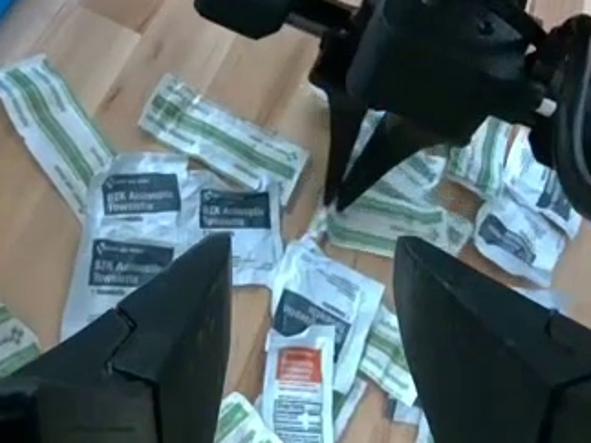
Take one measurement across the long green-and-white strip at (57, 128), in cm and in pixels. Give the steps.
Actual size ≈ 3.1 cm
Edge pixels: (29, 148), (83, 110)
Size in pixels = sqrt((83 - 29)^2 + (148 - 110)^2) = 66 px
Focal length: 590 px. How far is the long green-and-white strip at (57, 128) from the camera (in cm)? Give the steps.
Distance = focal length * actual size / size in pixels = 590 * 3.1 / 66 = 27.7 cm
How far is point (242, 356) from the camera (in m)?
0.261
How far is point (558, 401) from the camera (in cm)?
5.7
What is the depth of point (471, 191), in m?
0.333
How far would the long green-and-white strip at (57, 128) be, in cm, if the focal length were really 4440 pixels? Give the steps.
Distance = focal length * actual size / size in pixels = 4440 * 3.1 / 66 = 208.5 cm
